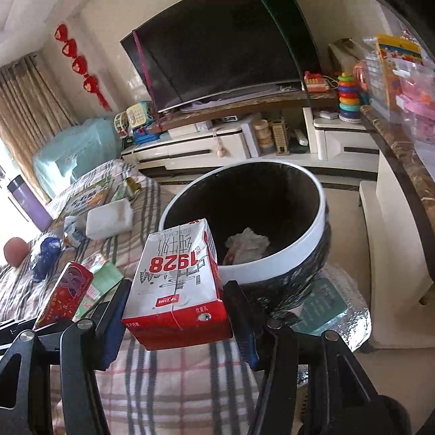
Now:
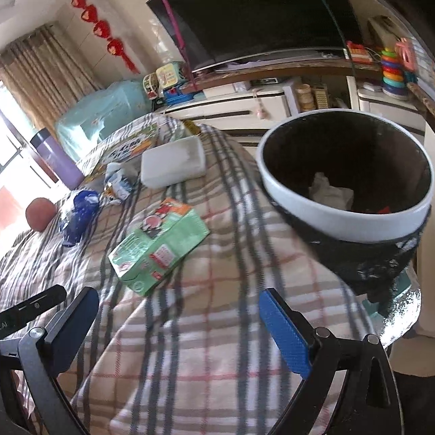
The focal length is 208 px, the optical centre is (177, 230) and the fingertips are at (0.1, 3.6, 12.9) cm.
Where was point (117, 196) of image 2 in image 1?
[72, 244]
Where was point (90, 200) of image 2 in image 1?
[53, 245]
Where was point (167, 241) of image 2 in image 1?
[93, 283]
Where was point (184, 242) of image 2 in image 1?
[105, 284]
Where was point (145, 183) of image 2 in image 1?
[89, 236]
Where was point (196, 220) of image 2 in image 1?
[112, 269]
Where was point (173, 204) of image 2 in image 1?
[99, 257]
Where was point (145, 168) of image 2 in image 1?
[88, 224]
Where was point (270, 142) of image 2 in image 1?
[179, 203]
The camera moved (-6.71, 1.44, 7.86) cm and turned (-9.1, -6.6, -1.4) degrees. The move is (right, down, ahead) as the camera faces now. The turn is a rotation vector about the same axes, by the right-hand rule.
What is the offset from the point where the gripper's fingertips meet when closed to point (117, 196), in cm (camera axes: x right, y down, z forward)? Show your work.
Match in image 1: (72, 244)
Lens distortion: too large to triangulate
Depth by eye ≈ 29.1 cm
Right of the camera ≈ -8.6 cm
Down from the camera ≈ -5.0 cm
Offset = (right, down, depth) - fingertips = (-8.6, -5.0, 29.1) - (0.1, 3.6, 12.9) = (-8.7, -8.6, 16.2) cm
If I closed now, would that point be between the fingertips? no
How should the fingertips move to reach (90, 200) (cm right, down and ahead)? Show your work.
Match in image 1: (53, 245)
Lens distortion: too large to triangulate
Depth by eye ≈ 32.4 cm
Right of the camera ≈ -14.6 cm
Down from the camera ≈ -5.0 cm
Offset = (right, down, depth) - fingertips = (-14.6, -5.0, 32.4) - (0.1, 3.6, 12.9) = (-14.7, -8.6, 19.5) cm
If I closed now, would that point be between the fingertips? no
